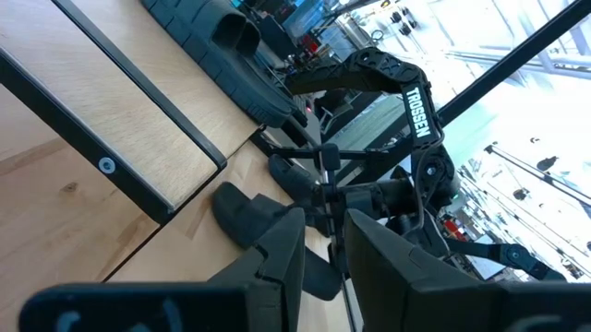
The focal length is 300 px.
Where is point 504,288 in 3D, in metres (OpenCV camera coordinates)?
(0.024, 0.014, 0.035)

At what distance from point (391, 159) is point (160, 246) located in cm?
64.0

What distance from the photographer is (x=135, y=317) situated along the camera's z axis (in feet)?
0.116

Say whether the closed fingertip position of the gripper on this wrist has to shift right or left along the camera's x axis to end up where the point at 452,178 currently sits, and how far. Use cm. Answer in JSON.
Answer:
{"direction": "right", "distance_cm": 20.4}

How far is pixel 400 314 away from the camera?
0.062 metres

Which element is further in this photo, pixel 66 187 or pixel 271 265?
pixel 66 187

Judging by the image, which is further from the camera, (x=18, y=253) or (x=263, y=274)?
(x=18, y=253)

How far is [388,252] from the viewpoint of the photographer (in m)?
0.071

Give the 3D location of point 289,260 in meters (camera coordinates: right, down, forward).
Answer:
(-0.002, 0.020, 0.067)

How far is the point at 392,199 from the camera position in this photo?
0.418m

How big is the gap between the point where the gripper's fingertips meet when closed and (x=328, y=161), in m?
0.344

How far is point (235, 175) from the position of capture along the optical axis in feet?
1.851

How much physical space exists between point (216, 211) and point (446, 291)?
0.409m

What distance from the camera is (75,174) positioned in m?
0.269

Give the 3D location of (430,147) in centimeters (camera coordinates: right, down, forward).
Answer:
(18.8, -3.1, 42.3)

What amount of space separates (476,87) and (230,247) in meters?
0.676

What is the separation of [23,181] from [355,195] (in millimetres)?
351

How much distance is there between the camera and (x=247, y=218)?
42.4 centimetres

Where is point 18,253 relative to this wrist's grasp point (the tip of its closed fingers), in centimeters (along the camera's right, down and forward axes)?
(-19.8, 3.7, 8.9)

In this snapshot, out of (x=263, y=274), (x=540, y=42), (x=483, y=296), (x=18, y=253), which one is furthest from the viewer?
(x=540, y=42)

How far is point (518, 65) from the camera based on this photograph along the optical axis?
686mm

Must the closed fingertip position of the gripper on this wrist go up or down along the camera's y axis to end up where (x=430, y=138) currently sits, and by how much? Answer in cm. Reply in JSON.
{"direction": "up", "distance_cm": 6.3}

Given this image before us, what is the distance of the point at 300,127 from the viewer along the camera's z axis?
1075 mm

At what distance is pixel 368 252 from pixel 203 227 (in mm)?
351

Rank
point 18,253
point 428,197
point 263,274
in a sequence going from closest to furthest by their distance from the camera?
point 263,274
point 18,253
point 428,197

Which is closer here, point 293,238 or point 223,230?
point 293,238
